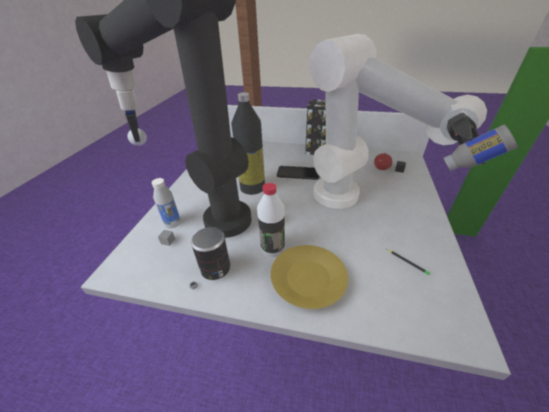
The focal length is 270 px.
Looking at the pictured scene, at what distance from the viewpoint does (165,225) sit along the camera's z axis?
0.783 metres

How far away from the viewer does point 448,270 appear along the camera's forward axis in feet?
2.102

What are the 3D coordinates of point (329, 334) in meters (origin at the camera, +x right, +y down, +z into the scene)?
(0.109, 0.254, 0.533)

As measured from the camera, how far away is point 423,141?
41.68 inches

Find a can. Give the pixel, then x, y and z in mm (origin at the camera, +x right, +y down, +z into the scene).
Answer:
(211,253), at (-136, 101, 579)

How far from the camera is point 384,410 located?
114.0 cm

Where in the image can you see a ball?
(141, 138)

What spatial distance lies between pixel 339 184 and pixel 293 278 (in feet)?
1.071

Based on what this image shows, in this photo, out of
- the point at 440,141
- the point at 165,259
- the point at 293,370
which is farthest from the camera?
the point at 293,370

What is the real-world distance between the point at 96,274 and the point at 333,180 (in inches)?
26.14

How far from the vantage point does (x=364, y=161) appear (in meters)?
0.786

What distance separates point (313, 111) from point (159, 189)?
60.6cm

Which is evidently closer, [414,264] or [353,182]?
[414,264]

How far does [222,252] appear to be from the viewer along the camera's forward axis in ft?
1.976

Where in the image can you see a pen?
[409, 262]

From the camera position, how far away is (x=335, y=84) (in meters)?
0.633

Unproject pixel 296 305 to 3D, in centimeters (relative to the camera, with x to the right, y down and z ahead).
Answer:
(4.5, 20.8, 56.1)

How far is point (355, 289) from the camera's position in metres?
0.610

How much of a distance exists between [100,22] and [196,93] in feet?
1.192

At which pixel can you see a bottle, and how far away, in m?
(482,148), 0.493 m

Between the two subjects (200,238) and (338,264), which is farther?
(338,264)
